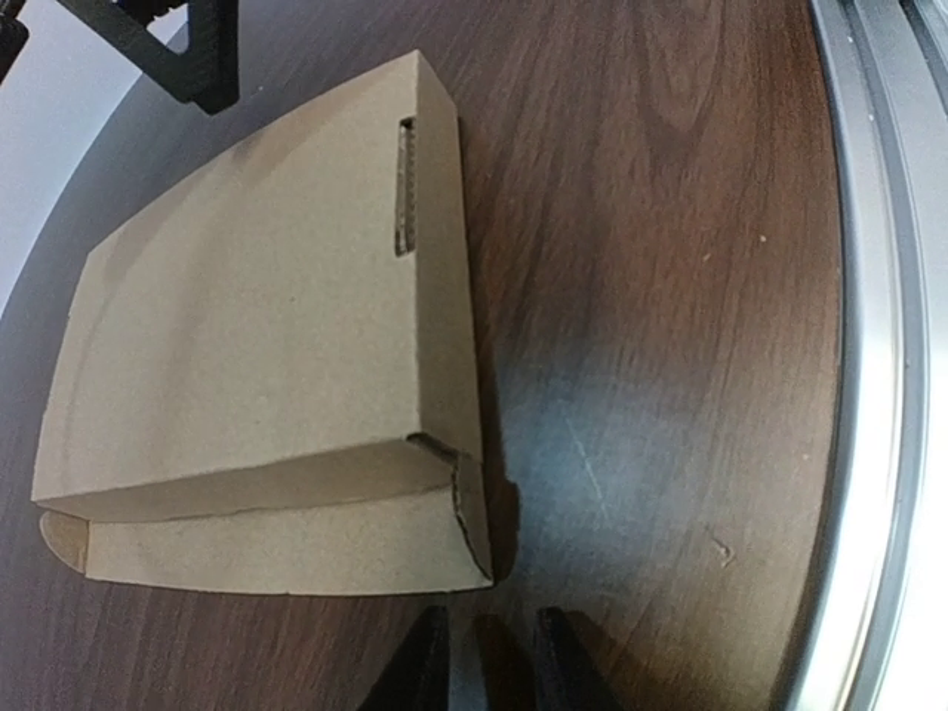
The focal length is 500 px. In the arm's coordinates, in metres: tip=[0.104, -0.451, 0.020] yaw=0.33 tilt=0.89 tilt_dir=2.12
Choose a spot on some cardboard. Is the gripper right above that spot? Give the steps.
Cardboard: pixel (261, 425)
Going straight down, the gripper lands at: (501, 626)
Gap right in the picture ≈ -0.045 m
Gap up in the picture ≈ 0.041 m
Picture right, in the arm's axes = (cos(yaw), sin(yaw)) = (cos(0.33), sin(0.33)) = (0.946, 0.324)
Picture up, in the arm's axes = (-sin(yaw), cos(yaw)) = (-0.324, 0.946)
Move = gap right × picture right + gap up × picture up = -0.045 × (0.946, 0.324) + 0.041 × (-0.324, 0.946) = (-0.056, 0.024) m
New position = tip + move = (0.104, -0.451) + (-0.056, 0.024) = (0.048, -0.427) m
Length of the move = √((-0.056)² + 0.024²) = 0.061 m
Lined up (within 0.02 m)? 0.061 ≥ 0.02, so no
